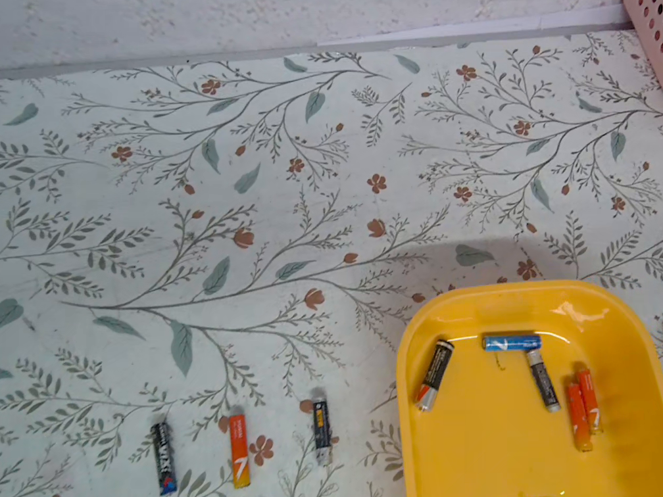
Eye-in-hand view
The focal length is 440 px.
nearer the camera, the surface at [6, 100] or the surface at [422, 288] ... surface at [422, 288]
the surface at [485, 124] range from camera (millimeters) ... 386
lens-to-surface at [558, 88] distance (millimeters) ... 393
